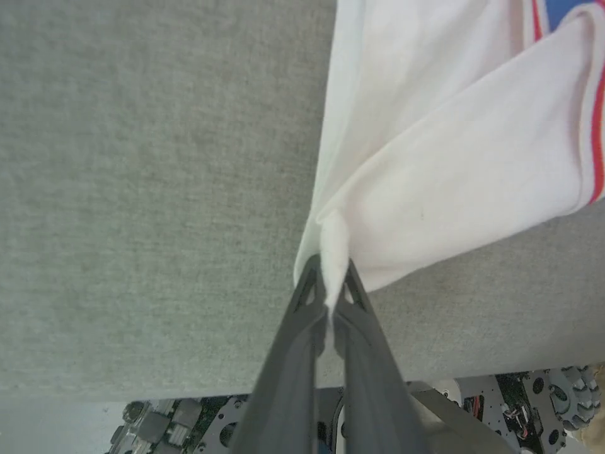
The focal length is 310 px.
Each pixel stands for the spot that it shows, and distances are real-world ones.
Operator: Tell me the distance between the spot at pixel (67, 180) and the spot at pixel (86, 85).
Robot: They're about 0.025m apart.
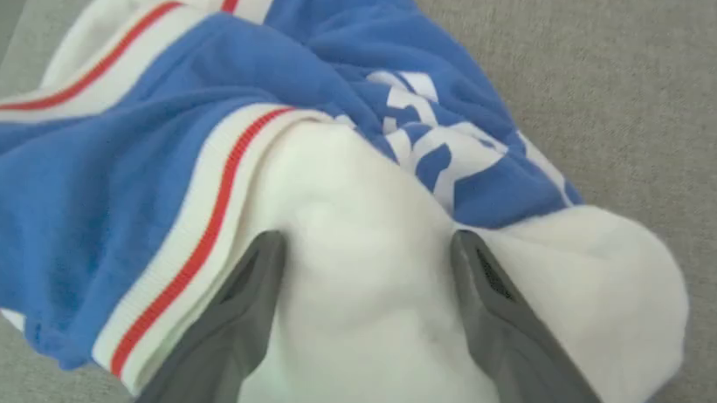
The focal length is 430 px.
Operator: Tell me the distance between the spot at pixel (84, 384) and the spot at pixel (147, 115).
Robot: They're about 0.107m apart.
